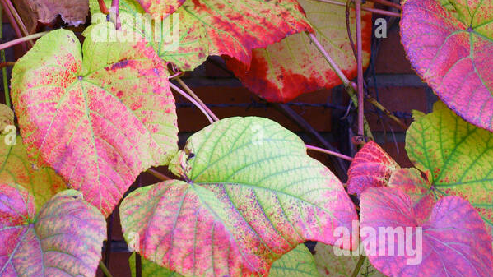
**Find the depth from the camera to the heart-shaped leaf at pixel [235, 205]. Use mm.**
Roughly 815 millimetres.

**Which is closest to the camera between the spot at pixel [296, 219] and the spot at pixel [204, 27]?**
The spot at pixel [296, 219].

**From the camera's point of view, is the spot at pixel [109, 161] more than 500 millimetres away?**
Yes.

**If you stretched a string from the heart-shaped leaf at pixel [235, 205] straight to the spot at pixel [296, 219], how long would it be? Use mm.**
Roughly 59 millimetres.

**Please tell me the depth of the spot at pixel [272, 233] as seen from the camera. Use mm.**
Roughly 798 millimetres.

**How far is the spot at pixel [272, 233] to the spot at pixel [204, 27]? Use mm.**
Roughly 259 millimetres.

